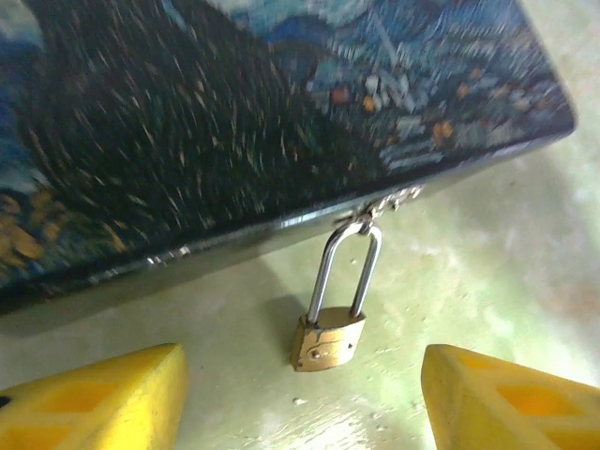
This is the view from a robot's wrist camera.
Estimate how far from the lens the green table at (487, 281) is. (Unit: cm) 23.7 centimeters.
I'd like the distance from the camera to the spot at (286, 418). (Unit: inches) 6.2 inches.
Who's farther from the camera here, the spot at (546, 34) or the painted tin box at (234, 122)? The spot at (546, 34).
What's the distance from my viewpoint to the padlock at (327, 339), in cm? 15.4 centimeters.
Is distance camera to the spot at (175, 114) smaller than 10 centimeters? Yes.
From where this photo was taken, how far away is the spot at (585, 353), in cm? 26.0 centimeters.
